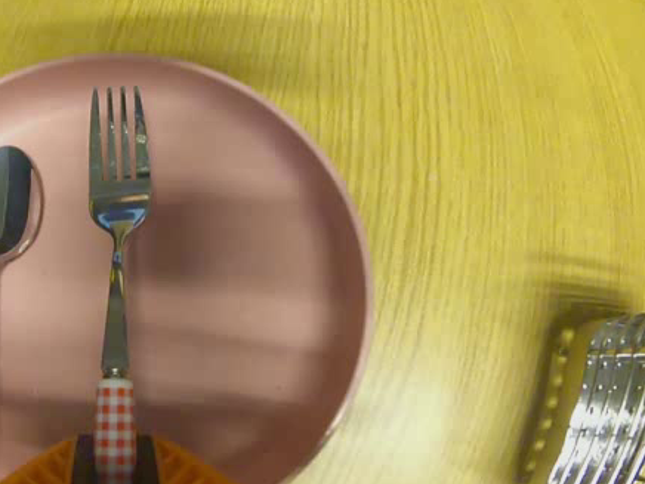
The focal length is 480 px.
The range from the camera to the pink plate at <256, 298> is 0.17m.
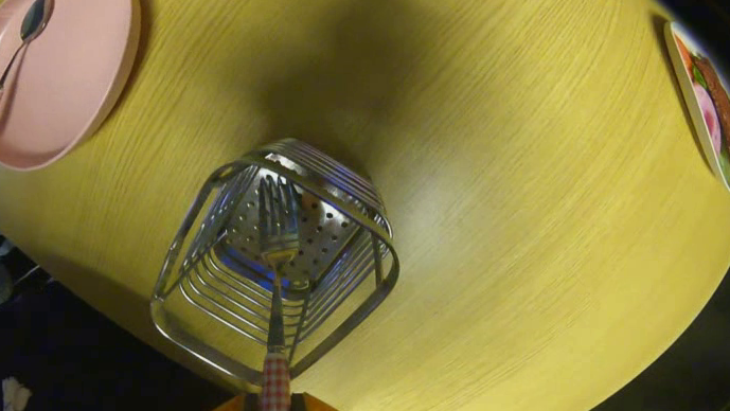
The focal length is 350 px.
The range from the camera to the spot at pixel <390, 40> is 0.18m.
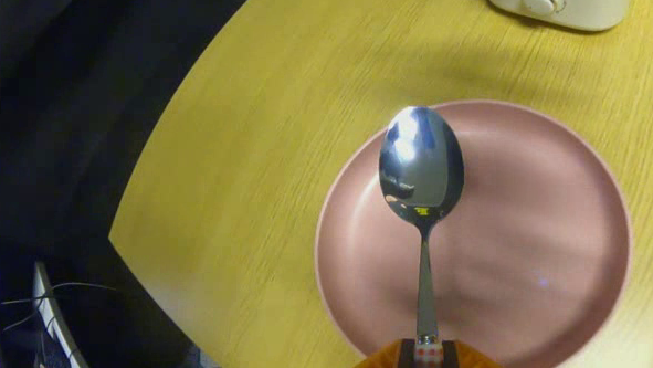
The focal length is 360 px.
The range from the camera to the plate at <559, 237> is 0.18m.
